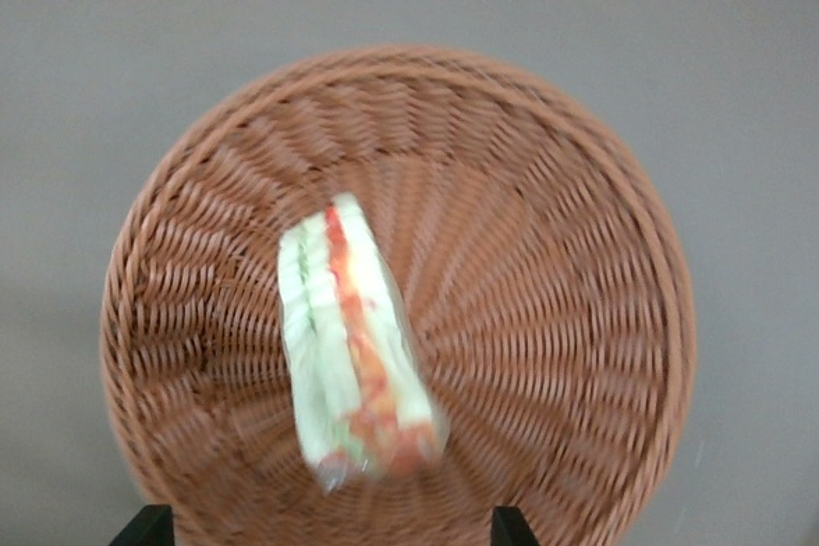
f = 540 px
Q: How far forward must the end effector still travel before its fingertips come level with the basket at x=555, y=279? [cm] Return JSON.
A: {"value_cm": 14.5}
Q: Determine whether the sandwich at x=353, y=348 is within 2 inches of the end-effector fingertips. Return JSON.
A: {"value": false}
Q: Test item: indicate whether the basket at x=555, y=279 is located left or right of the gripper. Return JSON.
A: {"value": "right"}
